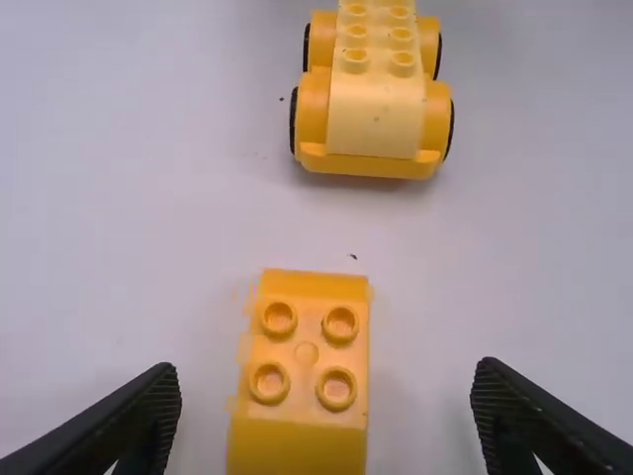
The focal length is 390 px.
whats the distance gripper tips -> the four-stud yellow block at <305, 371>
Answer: 0.008 m
